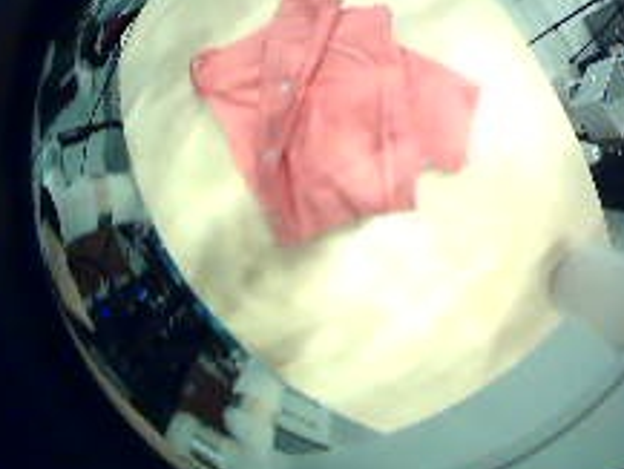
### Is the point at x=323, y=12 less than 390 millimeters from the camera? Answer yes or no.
yes

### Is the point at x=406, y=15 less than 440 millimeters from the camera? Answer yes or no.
yes

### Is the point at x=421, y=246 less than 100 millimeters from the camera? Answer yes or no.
no

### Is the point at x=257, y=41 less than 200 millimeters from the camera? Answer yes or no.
no

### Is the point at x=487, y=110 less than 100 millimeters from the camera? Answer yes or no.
no

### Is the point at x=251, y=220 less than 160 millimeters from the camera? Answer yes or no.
no

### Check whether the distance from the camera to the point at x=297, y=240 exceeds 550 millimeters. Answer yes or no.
no

